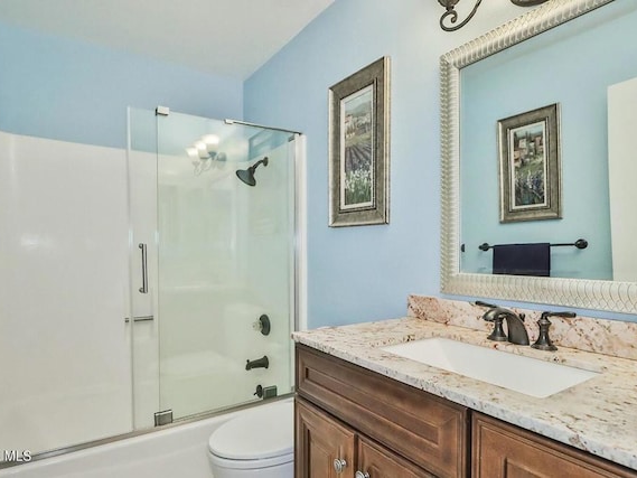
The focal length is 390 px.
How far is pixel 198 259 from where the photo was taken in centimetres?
225

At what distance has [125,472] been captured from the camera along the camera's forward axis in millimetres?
1741

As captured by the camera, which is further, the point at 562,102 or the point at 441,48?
the point at 441,48

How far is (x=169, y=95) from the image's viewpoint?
2.67m

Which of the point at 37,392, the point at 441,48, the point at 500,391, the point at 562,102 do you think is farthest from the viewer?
the point at 37,392

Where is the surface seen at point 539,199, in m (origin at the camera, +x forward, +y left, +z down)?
(1.20, -0.67, -0.12)

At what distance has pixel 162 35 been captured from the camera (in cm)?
229

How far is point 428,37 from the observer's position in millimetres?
1509

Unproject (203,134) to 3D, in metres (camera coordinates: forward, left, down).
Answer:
(2.19, 0.66, -0.59)

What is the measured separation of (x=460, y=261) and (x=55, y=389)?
2.33 m

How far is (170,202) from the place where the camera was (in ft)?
7.07

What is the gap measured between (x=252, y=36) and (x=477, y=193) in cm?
170

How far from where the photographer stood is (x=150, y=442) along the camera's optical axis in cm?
180

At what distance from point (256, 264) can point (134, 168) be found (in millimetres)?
937

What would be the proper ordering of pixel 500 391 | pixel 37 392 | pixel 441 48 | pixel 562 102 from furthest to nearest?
pixel 37 392
pixel 441 48
pixel 562 102
pixel 500 391

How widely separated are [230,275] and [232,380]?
0.61 metres

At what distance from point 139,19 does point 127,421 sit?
93.6 inches

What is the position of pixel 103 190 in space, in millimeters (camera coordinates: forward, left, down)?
(2381, 1342, -300)

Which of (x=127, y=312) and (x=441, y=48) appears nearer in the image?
(x=441, y=48)

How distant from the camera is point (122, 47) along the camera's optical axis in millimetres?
2442

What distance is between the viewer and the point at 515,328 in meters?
1.15

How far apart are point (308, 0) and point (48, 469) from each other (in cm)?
246

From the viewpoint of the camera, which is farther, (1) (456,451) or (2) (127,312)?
(2) (127,312)
